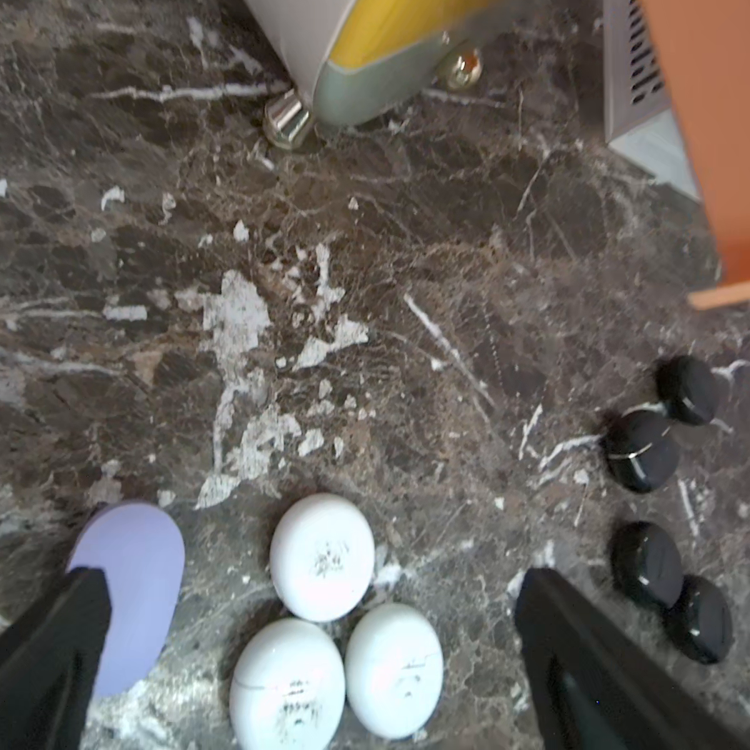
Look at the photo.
(1) Looking at this photo, what's the depth of the grey-green drawer at (348,93)?
Solution: 7.5 in
(2) Side offset from my fingertips to the grey-green drawer at (348,93)?
Solution: Right: 0.6 in
(3) Up or down, and how much, to bring the fingers in line with the grey-green drawer at (348,93) in the wrist camera picture?
Solution: Up: 3.0 in
